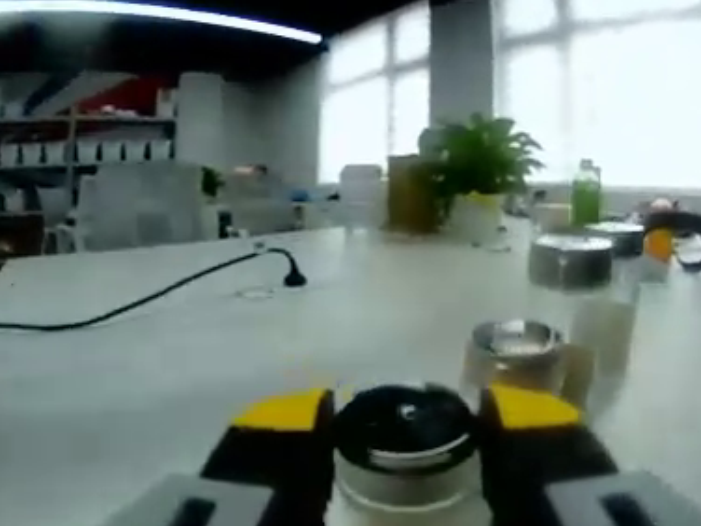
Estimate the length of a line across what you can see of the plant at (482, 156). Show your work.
Physical span ≈ 31.1 cm
Edge pixels: (434, 169), (536, 142)
Span in pixels = sqrt((536 - 434)^2 + (169 - 142)^2) = 106 px
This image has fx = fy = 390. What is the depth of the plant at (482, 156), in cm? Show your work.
Depth = focal length * physical span / span in pixels = 390 * 31.1 / 106 = 114.4 cm
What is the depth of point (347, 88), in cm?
414.5
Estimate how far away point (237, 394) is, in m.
0.253
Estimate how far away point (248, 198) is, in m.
2.344
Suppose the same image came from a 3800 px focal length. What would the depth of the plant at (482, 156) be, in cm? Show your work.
Depth = focal length * physical span / span in pixels = 3800 * 31.1 / 106 = 1114.9 cm
